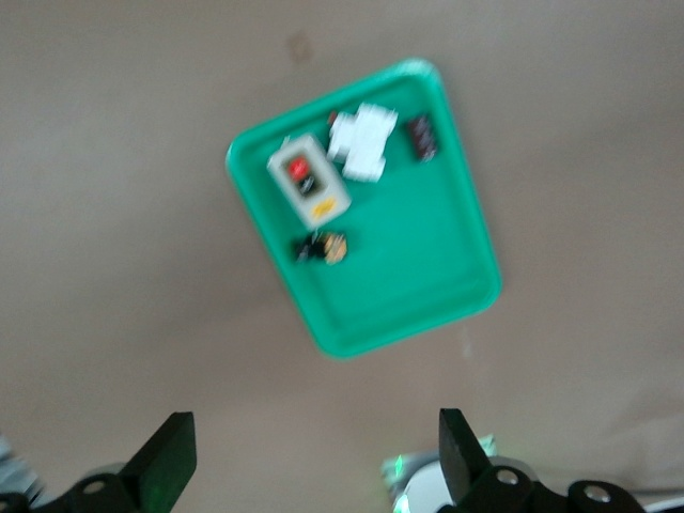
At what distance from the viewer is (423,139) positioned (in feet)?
1.56

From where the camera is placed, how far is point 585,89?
1.582 feet

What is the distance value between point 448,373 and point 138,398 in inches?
19.09

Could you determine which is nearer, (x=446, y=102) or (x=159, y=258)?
(x=446, y=102)

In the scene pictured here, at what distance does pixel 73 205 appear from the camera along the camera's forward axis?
52.8 cm

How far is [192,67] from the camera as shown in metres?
0.47

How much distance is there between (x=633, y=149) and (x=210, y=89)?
51.8cm

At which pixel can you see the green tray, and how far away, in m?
(428, 268), 0.567 m

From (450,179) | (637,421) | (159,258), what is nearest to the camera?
(450,179)

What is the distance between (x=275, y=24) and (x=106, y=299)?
428 mm

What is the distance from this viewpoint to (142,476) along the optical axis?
11.4 cm

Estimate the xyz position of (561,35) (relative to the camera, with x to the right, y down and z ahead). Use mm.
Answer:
(243, -253, 461)

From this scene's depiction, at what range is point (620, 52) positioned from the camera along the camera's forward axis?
46.8 cm

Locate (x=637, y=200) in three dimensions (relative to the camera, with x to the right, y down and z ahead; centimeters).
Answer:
(38.0, -7.9, 53.4)

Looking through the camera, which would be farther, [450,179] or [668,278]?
[668,278]

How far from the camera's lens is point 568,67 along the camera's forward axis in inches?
18.62

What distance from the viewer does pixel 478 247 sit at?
0.53 meters

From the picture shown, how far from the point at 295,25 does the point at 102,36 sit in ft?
0.71
